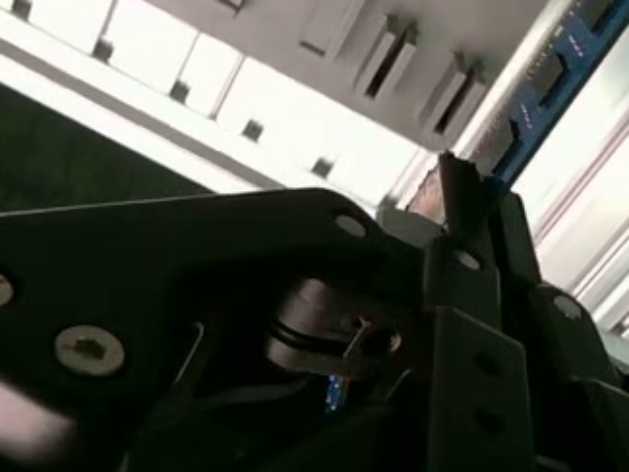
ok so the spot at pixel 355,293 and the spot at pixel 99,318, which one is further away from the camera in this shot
the spot at pixel 355,293
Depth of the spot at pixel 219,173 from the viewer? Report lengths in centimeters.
41 cm
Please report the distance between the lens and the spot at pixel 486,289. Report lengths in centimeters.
11 cm
